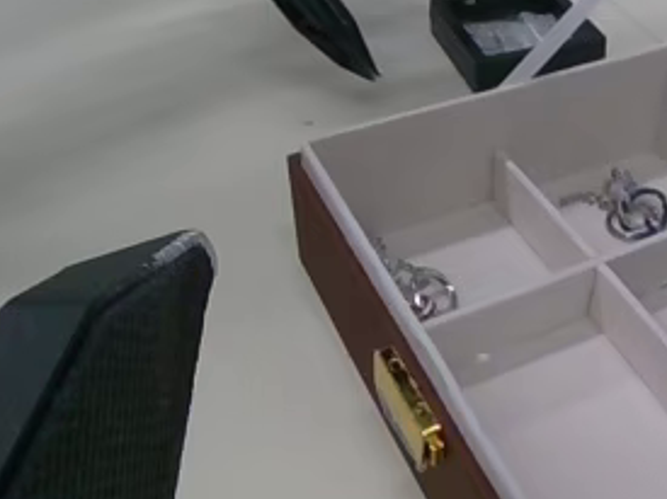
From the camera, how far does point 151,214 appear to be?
39.7 cm

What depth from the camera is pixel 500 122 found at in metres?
0.353

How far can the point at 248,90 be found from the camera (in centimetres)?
45.7

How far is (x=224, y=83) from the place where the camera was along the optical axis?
46.3cm

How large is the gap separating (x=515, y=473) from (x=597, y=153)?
0.481 feet

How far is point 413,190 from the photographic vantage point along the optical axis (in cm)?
35.5

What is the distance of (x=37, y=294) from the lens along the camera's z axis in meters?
0.083

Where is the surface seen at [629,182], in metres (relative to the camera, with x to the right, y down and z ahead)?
(0.119, -0.026, 0.368)

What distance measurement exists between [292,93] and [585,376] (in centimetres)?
21.1

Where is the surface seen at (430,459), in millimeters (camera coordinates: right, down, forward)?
(26, 56, 254)

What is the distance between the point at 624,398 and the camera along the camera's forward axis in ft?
0.996

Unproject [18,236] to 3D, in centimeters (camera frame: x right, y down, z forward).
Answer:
(-12.3, -0.6, 39.4)

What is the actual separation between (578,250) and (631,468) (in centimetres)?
7.8

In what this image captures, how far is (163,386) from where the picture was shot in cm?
9.0

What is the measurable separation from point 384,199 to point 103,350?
279mm

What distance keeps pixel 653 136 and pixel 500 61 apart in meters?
0.085

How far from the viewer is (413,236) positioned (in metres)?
0.362
